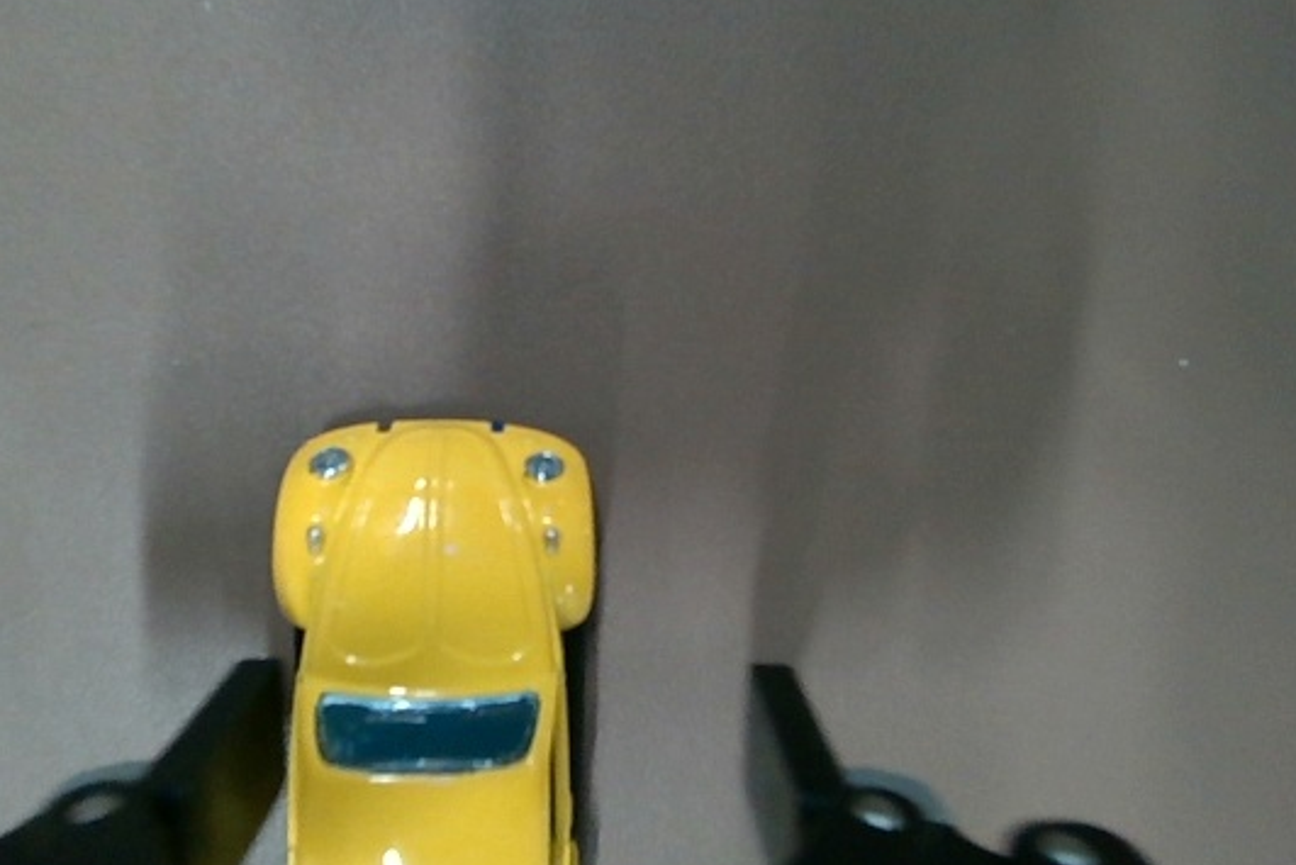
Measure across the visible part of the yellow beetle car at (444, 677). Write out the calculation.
True size ≈ 3.6 cm
Edges: (298, 677), (563, 677)
Apparent size = 563 − 298 = 265 px
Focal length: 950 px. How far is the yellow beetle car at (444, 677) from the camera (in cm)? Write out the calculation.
Distance = focal length × true size ÷ apparent size = 950 × 3.6 ÷ 265 = 12.9 cm
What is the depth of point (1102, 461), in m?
0.164
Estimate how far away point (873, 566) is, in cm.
16.2
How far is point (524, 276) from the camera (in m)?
0.153
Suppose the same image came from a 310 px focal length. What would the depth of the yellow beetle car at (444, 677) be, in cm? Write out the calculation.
Distance = focal length × true size ÷ apparent size = 310 × 3.6 ÷ 265 = 4.2 cm
